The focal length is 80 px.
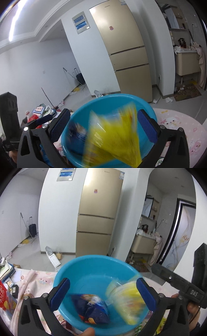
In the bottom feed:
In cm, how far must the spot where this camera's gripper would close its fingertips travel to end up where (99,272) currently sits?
27.8

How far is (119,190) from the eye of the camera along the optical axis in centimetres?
81.9

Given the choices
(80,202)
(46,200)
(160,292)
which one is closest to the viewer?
(160,292)

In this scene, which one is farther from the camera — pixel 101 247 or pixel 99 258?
pixel 101 247

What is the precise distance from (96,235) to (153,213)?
5.514ft

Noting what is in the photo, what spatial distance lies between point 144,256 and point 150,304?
2521mm

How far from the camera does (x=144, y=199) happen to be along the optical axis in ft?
3.278

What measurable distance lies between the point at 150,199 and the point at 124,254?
65.27 inches

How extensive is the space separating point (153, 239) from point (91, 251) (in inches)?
53.46

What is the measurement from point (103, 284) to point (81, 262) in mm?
144

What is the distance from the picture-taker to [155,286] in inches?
15.64

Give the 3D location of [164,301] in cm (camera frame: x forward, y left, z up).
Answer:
(5.4, -6.4, -4.9)

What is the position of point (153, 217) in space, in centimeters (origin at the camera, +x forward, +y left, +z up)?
(164.4, -133.1, 100.6)

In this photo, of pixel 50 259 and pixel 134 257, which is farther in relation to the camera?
pixel 134 257

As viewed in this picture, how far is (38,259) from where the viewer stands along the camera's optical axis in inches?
52.50

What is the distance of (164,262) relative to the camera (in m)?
1.710

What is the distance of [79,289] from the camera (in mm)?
309

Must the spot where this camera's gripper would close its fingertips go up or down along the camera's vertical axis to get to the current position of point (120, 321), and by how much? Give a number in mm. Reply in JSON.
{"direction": "down", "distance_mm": 174}

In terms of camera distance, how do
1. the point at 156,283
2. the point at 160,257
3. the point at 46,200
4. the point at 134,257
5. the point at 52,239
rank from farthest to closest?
1. the point at 134,257
2. the point at 160,257
3. the point at 52,239
4. the point at 46,200
5. the point at 156,283

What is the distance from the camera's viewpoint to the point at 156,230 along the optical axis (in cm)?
177.6

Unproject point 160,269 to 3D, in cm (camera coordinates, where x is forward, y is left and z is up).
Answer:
(10.6, -9.5, -2.4)

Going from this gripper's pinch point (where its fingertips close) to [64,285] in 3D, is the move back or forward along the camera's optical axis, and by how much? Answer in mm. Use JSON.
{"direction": "back", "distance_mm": 38}

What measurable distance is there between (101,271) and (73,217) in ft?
4.560

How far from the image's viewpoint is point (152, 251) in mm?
1680

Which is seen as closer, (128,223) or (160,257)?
(128,223)

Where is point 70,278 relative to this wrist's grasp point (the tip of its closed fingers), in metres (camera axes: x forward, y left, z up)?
(0.159, 0.133, -0.060)

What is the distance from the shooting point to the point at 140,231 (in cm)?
140.1
